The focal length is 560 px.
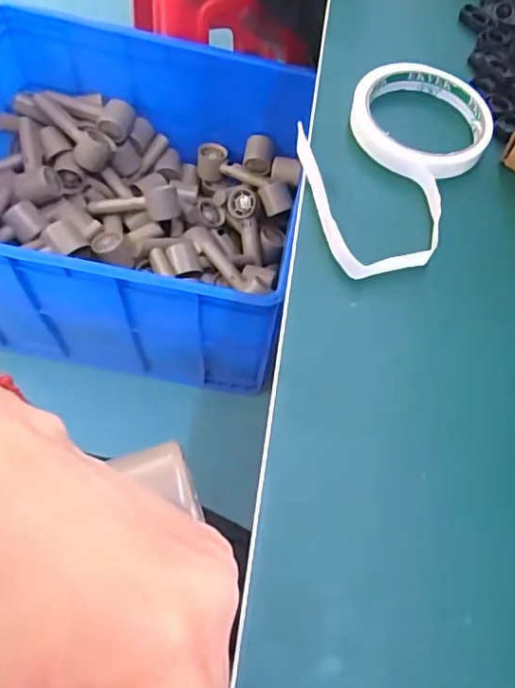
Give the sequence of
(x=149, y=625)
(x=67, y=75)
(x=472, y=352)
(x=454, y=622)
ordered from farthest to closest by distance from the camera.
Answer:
(x=67, y=75) → (x=472, y=352) → (x=454, y=622) → (x=149, y=625)

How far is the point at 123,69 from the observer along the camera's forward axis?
0.975 meters

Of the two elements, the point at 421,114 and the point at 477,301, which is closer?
the point at 477,301

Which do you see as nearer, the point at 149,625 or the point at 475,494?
the point at 149,625

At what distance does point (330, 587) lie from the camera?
0.782ft

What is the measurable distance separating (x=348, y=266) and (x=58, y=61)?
91.3cm

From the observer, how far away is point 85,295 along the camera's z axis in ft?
2.650

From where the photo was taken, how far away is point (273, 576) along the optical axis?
239mm

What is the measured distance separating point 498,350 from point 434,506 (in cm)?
9.4

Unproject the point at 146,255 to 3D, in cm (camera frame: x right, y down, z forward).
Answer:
(-18.3, -15.2, 96.1)

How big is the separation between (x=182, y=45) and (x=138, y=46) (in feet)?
0.247

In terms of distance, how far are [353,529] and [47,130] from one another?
96.3 cm

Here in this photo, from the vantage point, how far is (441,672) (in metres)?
0.223

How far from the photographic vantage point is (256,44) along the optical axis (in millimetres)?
1132

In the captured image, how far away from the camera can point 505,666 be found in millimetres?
224

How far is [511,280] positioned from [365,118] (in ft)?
0.453

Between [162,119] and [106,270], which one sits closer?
[106,270]

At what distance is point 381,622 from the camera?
23.2cm

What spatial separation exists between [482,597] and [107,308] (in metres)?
0.686

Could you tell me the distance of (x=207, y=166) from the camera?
1.086 meters

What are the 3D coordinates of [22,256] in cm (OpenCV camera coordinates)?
(-28.9, -11.2, 72.9)

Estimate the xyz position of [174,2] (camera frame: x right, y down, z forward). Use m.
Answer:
(-0.146, -0.603, 0.954)

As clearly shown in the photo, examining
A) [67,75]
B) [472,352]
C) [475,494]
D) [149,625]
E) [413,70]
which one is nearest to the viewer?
[149,625]
